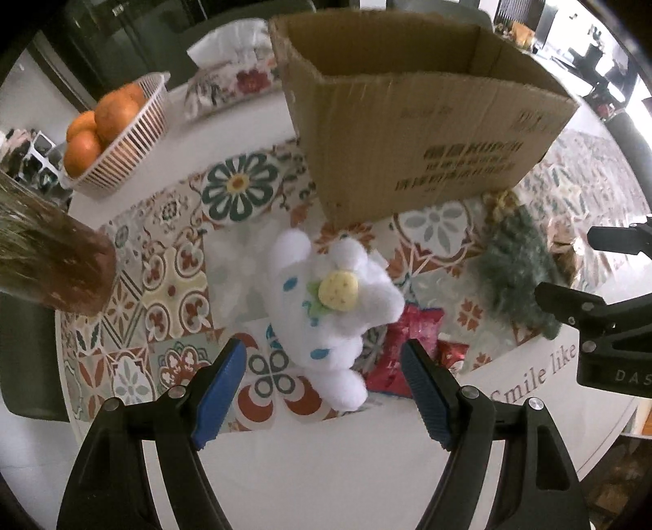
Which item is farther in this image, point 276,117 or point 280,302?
point 276,117

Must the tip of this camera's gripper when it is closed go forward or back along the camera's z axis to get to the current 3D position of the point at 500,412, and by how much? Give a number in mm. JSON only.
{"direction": "back", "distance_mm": 70}

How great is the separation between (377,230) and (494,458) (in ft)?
0.886

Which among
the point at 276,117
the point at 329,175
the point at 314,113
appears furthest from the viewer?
the point at 276,117

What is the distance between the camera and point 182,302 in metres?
0.227

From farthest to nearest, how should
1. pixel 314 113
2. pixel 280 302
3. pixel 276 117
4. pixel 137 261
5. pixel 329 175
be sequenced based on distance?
pixel 276 117
pixel 137 261
pixel 280 302
pixel 329 175
pixel 314 113

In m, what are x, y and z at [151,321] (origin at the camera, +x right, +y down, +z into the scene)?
(-0.188, 0.048, 0.225)

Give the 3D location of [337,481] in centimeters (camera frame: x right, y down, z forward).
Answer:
(1.3, 18.8, 17.4)

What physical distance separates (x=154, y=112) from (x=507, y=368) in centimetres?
55.6

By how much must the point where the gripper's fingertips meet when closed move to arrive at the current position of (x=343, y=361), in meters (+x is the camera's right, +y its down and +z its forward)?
(0.014, 0.023, 0.033)

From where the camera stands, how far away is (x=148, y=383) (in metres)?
0.208

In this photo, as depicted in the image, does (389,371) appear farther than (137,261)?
No

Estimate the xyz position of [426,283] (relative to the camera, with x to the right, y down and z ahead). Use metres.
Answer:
(0.093, 0.005, 0.212)

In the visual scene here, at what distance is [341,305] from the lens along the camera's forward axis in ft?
0.499

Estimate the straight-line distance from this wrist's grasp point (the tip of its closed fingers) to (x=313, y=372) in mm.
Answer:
51

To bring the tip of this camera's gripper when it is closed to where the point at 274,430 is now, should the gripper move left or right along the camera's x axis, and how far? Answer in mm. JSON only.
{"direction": "left", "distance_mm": 43}

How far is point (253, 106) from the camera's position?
289 mm

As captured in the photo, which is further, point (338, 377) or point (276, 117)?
point (276, 117)

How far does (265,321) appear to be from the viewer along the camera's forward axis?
0.216 meters

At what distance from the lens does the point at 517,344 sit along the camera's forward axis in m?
0.188

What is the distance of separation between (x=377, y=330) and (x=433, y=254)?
8.8 centimetres

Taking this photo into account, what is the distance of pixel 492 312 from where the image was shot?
199 mm

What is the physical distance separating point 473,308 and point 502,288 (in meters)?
0.034

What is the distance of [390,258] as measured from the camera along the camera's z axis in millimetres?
219

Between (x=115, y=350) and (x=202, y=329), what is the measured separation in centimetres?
14.6

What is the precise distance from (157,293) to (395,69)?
1.161 ft

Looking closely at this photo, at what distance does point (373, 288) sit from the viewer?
14.8cm
